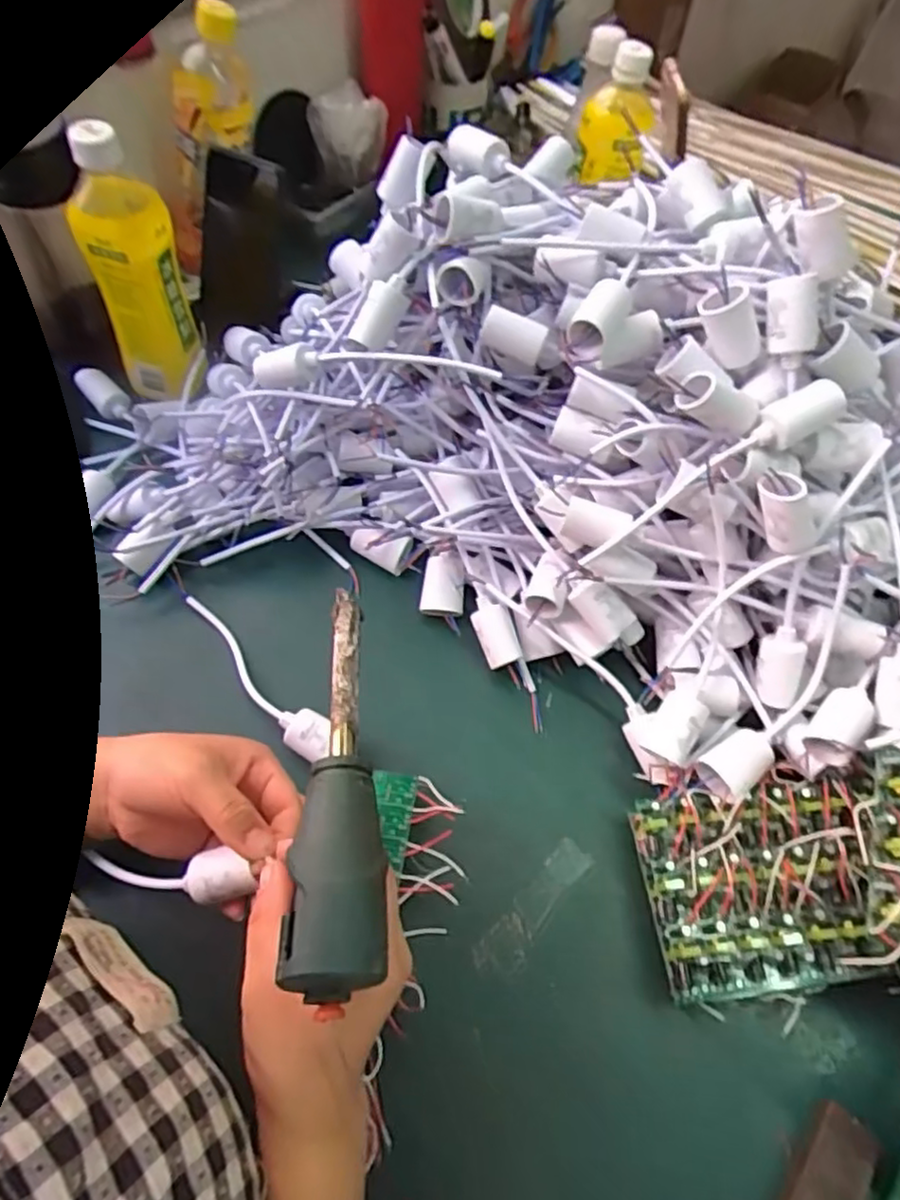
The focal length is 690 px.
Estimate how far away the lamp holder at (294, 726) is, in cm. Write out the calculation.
Edges: (184, 601), (329, 736)
Real span ~ 14.0 cm
Apparent span = sqrt((329 - 184)**2 + (736 - 601)**2) = 198 px
Depth = focal length * real span / apparent span = 690 * 14.0 / 198 = 48.8 cm
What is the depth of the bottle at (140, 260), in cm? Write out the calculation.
Edges: (73, 122), (180, 397)
Real span ~ 23.6 cm
Apparent span = sqrt((180 - 73)**2 + (397 - 122)**2) = 295 px
Depth = focal length * real span / apparent span = 690 * 23.6 / 295 = 55.2 cm
